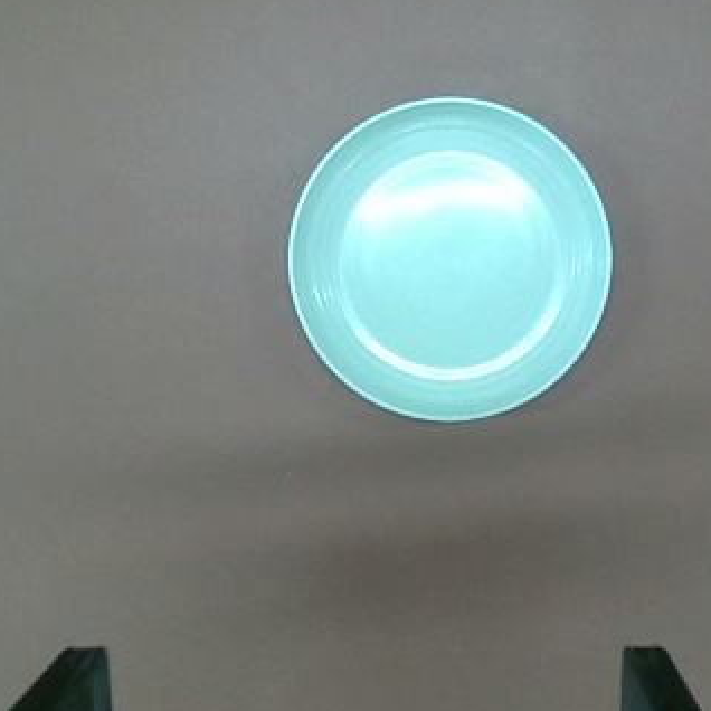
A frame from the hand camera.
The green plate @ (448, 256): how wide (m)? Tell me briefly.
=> About 0.198 m.
